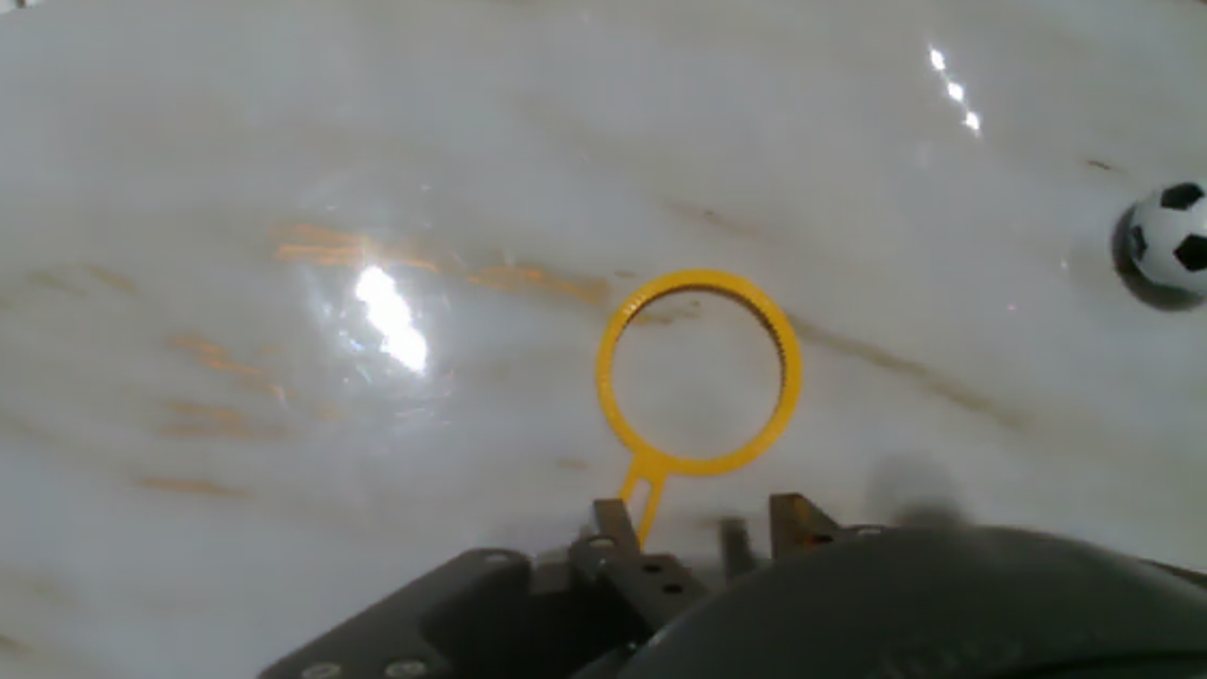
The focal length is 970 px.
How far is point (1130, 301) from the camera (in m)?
0.302
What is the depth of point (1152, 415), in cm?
29.7
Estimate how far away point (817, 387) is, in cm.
28.9
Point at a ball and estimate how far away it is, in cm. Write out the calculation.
Location: (1167, 230)
Edges: (1166, 188), (1166, 284)
Apparent size = 284 - 188 = 96 px
Actual size ~ 2.8 cm
Distance from the camera = focal length * actual size / apparent size = 970 * 2.8 / 96 = 28.3 cm
